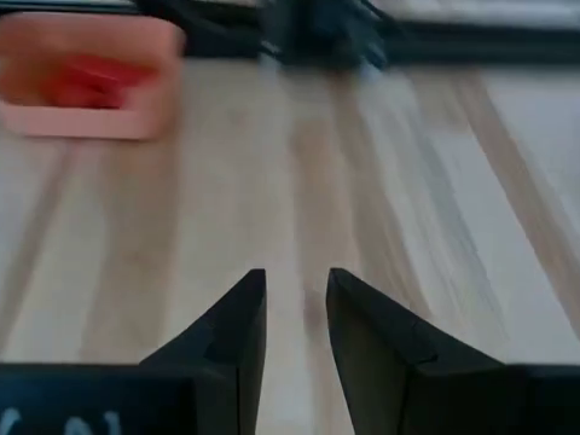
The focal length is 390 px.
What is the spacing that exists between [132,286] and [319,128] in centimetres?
20.9

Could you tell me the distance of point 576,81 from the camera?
0.443m

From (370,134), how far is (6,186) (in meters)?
0.299

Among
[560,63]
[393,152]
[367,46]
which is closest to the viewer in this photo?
[393,152]

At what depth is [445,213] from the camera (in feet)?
1.015

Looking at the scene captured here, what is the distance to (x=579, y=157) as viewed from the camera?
0.367 metres

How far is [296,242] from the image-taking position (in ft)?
0.910

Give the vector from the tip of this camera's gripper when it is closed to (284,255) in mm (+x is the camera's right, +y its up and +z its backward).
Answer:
(-6, -7, -160)

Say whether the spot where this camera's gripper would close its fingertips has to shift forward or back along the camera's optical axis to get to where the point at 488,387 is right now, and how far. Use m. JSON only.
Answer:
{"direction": "back", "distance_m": 0.066}

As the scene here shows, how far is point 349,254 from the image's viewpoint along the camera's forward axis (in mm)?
276

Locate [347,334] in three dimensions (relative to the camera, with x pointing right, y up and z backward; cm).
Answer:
(1.2, -2.6, -8.7)

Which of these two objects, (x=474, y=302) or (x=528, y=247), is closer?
(x=474, y=302)

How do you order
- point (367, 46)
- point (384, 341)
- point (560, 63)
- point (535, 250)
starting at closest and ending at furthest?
point (384, 341)
point (535, 250)
point (367, 46)
point (560, 63)

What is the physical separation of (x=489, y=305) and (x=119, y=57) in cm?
35.1

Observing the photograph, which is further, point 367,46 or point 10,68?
point 367,46

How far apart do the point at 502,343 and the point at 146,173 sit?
272mm

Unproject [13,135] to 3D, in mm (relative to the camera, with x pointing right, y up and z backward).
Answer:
(-230, 68, -307)

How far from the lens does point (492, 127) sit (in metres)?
0.381

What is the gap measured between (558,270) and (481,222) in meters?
0.058

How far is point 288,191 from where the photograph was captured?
304mm

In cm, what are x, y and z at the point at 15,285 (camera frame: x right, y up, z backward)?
(-17.3, -4.3, -23.1)

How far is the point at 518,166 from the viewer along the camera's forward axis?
0.352 metres

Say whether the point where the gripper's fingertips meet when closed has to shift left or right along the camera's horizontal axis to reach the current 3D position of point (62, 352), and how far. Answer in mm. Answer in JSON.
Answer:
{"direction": "left", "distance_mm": 132}

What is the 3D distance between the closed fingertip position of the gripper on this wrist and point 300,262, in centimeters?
15.8

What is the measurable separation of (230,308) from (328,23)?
38.3cm

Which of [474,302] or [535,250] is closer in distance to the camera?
[474,302]

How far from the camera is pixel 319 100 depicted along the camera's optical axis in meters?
0.377
